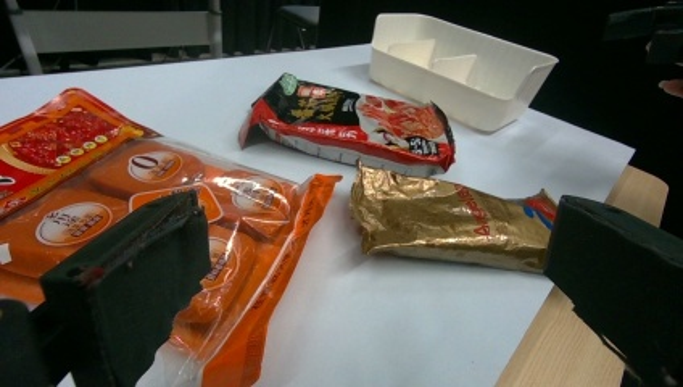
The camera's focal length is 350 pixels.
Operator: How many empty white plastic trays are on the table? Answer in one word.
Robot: One
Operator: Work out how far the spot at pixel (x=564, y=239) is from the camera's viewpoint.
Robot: 0.082 meters.
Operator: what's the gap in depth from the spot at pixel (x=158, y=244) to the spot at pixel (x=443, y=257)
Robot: 0.176 meters.
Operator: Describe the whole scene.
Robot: Several packaged food items lie on a table, with a divided plastic container behind them. Two dark gripper fingers reach in from the left and right edges. The background is mostly dark, with part of a chair or frame visible.
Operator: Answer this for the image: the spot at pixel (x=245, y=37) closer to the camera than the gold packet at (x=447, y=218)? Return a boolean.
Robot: False
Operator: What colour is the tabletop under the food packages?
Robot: The tabletop is white.
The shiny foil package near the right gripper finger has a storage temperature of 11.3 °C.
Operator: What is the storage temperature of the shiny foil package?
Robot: Its storage temperature is 11.3 °C.
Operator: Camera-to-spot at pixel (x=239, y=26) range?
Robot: 2.321 meters.
